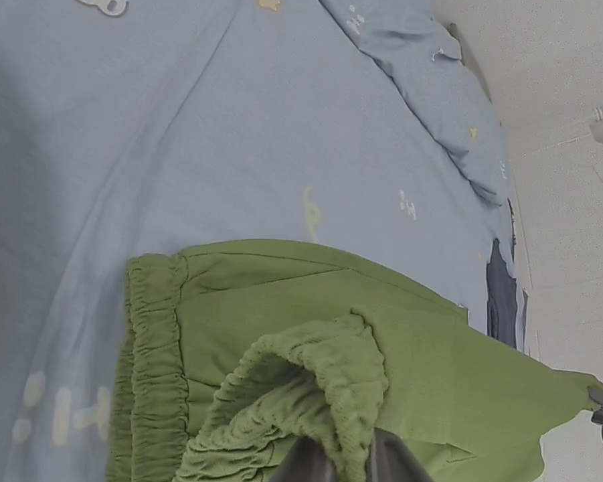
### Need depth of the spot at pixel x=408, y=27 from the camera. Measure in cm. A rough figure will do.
Approximately 52 cm.

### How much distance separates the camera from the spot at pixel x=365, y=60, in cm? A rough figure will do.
That's 48 cm.

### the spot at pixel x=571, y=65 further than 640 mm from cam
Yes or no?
yes

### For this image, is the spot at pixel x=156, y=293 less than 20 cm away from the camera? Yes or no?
yes

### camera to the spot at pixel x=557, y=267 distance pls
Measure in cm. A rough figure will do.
About 90 cm.

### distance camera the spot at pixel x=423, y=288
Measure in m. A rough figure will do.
0.40 m from the camera.

